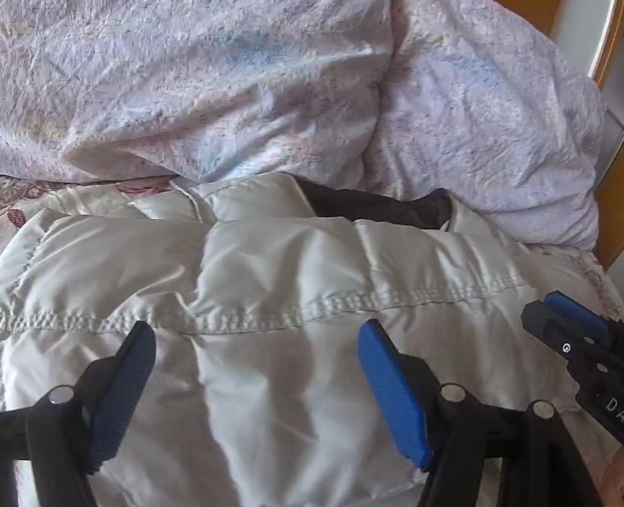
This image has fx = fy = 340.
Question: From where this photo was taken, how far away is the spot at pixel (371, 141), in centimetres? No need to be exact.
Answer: 36 cm

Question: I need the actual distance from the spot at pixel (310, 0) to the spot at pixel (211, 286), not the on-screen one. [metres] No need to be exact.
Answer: 0.27 m

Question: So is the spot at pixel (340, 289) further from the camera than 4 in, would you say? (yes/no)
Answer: yes

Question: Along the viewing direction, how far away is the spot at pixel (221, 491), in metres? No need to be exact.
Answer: 0.11 m

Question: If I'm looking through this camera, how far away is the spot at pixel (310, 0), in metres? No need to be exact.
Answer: 0.26 m

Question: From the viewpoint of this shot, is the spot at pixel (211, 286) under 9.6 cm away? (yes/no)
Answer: no

